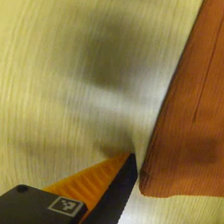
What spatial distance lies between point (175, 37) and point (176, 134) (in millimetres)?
95

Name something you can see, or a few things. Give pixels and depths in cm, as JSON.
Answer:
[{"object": "wooden tabletop", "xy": [38, 34], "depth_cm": 16.4}]

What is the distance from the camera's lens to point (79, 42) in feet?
0.53

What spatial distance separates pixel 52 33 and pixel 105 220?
16.1 centimetres

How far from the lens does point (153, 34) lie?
0.15m

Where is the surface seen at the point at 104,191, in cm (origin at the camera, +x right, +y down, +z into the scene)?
(-0.8, 5.1, 10.9)

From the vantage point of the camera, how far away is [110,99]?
171mm

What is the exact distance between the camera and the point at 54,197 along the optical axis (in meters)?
0.10

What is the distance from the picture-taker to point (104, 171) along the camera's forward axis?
13.4cm

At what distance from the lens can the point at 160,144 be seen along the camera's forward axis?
6.88 inches

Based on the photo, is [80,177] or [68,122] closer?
[80,177]

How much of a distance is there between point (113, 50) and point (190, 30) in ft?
0.22

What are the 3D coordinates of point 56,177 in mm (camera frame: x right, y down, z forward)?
(-63, 78, 200)

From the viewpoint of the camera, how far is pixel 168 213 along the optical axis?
0.660 ft

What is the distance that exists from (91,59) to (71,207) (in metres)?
0.12

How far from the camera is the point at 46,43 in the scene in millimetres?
165
